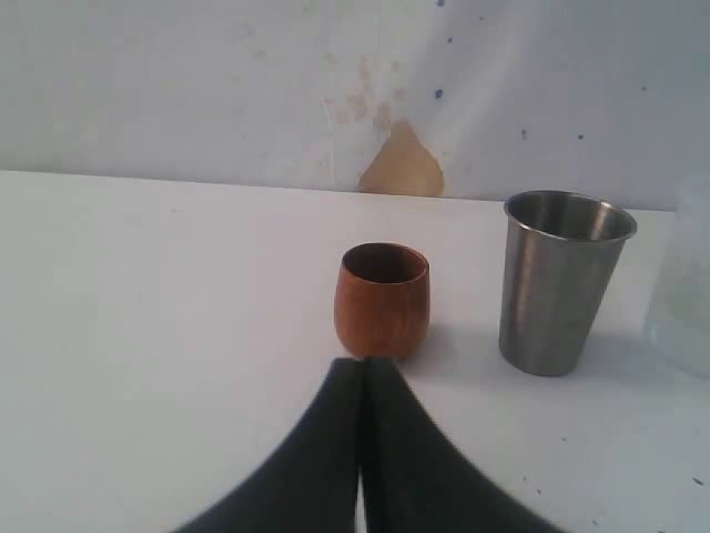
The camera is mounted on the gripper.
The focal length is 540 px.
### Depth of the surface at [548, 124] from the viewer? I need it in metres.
roughly 0.663 metres

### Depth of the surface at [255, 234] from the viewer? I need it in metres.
roughly 0.600 metres

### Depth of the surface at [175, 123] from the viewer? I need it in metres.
roughly 0.694 metres

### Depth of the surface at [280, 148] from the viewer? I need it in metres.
roughly 0.700 metres

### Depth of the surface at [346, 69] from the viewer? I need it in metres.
roughly 0.646 metres

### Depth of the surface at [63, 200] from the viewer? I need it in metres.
roughly 0.655 metres

